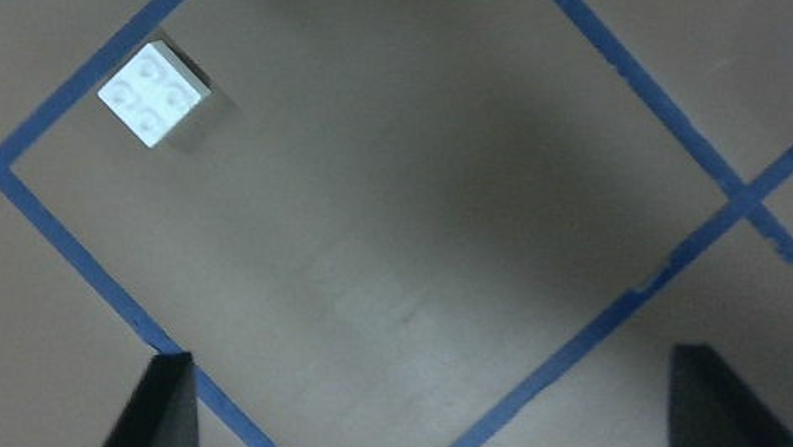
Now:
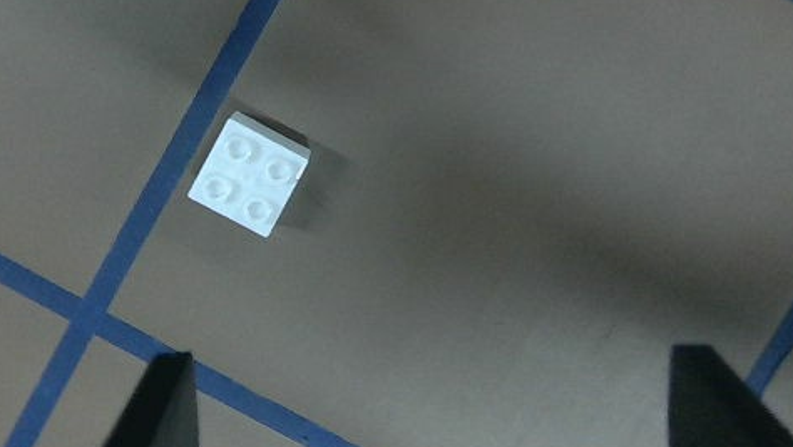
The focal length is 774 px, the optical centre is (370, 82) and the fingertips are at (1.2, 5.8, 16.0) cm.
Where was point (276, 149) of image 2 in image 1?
[178, 80]
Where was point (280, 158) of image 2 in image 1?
[179, 87]
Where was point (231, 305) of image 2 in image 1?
[108, 194]
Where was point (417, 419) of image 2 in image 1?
[231, 337]
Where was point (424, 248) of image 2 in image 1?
[275, 200]
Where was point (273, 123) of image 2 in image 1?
[186, 58]
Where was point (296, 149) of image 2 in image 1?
[195, 85]
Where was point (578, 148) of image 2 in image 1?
[426, 160]
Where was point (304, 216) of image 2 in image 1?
[187, 142]
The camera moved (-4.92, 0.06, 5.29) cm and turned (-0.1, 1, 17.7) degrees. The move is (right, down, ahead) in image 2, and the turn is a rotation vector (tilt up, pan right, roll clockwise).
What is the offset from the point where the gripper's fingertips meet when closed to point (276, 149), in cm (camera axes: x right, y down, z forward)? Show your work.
In image 1: (178, 80)
Lens distortion: small
Corrected for the turn = (178, 80) rotated by (0.1, -1, -17.7) degrees = (172, 139)
Shift in x = 172 - 276 = -104 px
Pixels from centre = 172 - 370 = -198 px
Depth = (focal length * move right - pixels from centre * move ahead) / shift = (774 * (-4.92) - (-198) * 5.29) / (-104) = (-3808.08 - (-1047.42)) / (-104) = -2760.66 / (-104) = 26.5 cm
Right of the camera = (x - centre x) * depth / focal length = (276 - 370) * 26.5 / 774 = -3.2 cm
Down from the camera = (y - centre y) * depth / focal length = (149 - 82) * 26.5 / 774 = 2.3 cm
From the fingertips = (right, down, depth) - fingertips = (-3.2, 2.3, 26.5) - (1.2, 5.8, 16.0) = (-4.4, -3.5, 10.5) cm
Would closing now pinch that exact spot? no
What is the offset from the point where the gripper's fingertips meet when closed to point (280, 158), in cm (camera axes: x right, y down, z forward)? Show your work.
In image 1: (179, 87)
Lens distortion: small
Corrected for the turn = (179, 87) rotated by (0.1, -1, -17.7) degrees = (175, 146)
Shift in x = 175 - 280 = -105 px
Pixels from centre = 175 - 370 = -195 px
Depth = (focal length * move right - pixels from centre * move ahead) / shift = (774 * (-4.92) - (-195) * 5.29) / (-105) = (-3808.08 - (-1031.55)) / (-105) = -2776.53 / (-105) = 26.4 cm
Right of the camera = (x - centre x) * depth / focal length = (280 - 370) * 26.4 / 774 = -3.1 cm
Down from the camera = (y - centre y) * depth / focal length = (158 - 82) * 26.4 / 774 = 2.6 cm
From the fingertips = (right, down, depth) - fingertips = (-3.1, 2.6, 26.4) - (1.2, 5.8, 16.0) = (-4.3, -3.2, 10.4) cm
Would closing now pinch that exact spot? no
